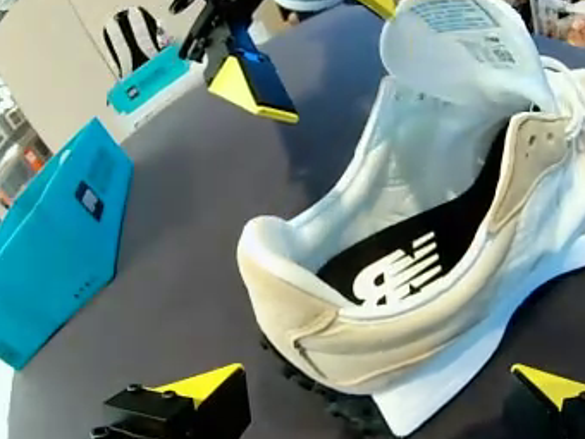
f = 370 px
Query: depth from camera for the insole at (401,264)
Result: About 172 millimetres
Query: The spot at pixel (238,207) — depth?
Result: About 385 millimetres
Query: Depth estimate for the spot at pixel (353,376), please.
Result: About 129 millimetres
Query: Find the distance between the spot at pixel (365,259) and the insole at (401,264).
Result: About 18 millimetres
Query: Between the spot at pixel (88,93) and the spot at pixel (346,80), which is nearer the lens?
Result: The spot at pixel (346,80)
